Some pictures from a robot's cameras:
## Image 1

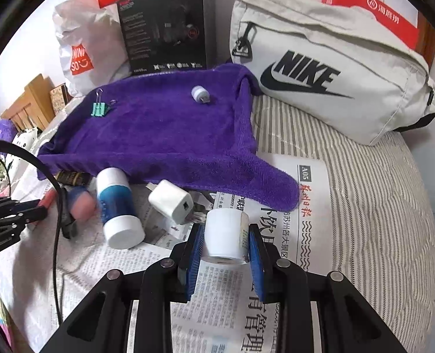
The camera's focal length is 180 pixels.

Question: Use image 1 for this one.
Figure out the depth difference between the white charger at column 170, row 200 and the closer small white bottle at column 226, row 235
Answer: 49 mm.

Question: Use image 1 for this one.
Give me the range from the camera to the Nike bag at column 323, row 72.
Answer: 181 mm.

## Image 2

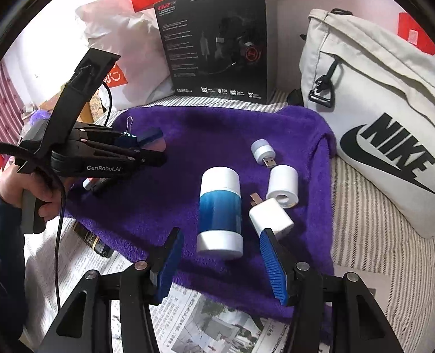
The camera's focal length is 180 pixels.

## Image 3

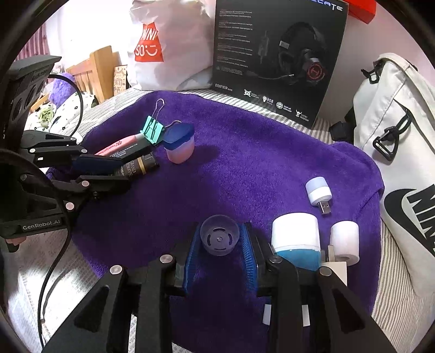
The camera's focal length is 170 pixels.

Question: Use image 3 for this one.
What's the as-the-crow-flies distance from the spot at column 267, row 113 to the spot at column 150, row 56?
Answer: 237 mm.

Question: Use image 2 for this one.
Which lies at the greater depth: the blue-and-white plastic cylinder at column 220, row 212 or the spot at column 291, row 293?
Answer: The blue-and-white plastic cylinder at column 220, row 212.

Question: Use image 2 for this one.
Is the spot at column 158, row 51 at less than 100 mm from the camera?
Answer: No.

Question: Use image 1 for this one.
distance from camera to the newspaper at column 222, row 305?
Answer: 112 mm.

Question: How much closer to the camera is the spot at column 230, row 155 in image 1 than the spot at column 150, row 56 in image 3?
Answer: 64 mm.

